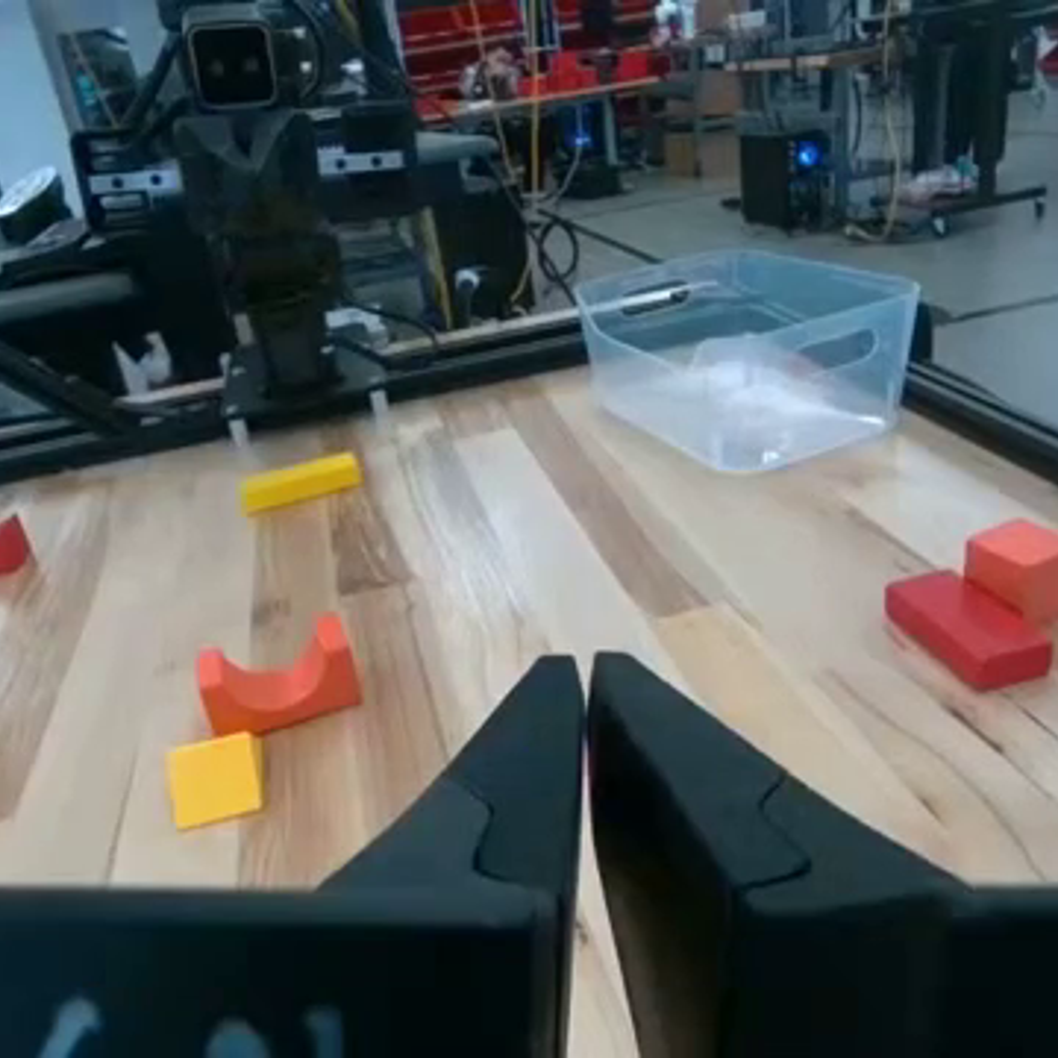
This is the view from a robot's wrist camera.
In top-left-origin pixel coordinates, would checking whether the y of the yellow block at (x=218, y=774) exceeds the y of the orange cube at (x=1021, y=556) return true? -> yes
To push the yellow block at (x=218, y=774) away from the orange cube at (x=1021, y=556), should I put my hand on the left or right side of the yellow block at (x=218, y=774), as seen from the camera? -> right
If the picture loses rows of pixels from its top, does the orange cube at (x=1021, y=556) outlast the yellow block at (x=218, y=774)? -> no
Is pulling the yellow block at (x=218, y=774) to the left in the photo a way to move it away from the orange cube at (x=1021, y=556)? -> yes
